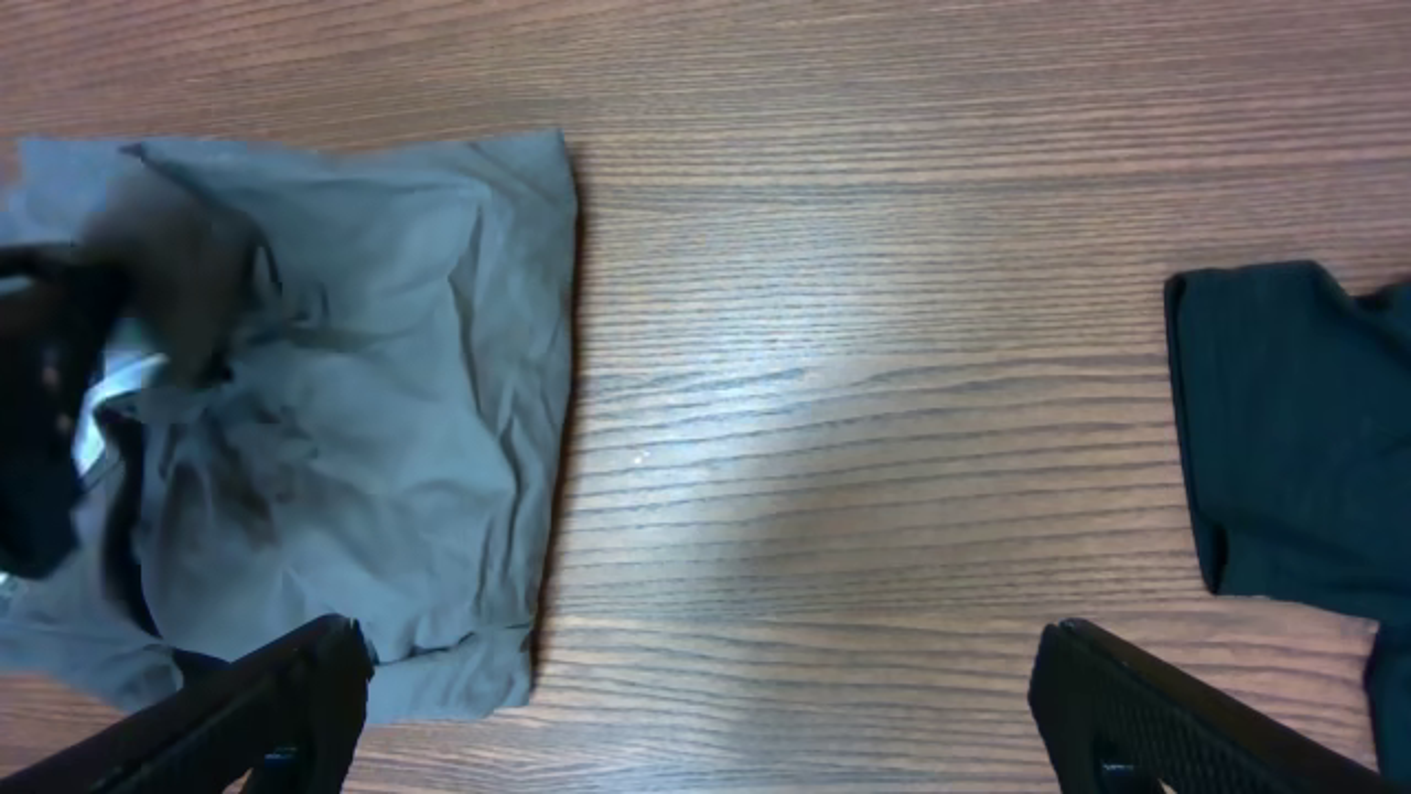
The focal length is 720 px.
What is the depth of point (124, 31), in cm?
39.7
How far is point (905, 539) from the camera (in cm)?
33.8
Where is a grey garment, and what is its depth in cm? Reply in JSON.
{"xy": [349, 470], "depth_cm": 30.9}
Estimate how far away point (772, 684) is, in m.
0.34
